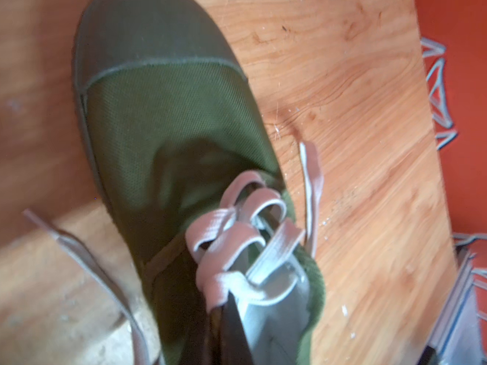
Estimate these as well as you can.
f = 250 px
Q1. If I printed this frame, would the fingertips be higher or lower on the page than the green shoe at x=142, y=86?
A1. Lower.

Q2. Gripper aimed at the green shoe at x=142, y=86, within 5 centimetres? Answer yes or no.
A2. No.

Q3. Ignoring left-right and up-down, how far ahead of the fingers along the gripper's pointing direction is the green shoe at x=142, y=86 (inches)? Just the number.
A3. 2.1

